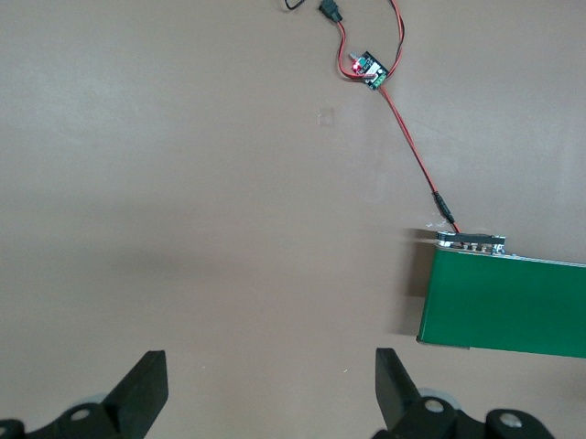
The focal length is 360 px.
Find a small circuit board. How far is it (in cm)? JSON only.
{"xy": [364, 64], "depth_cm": 53.4}
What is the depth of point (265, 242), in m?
0.587
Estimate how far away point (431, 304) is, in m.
0.542
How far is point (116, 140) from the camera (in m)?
0.552
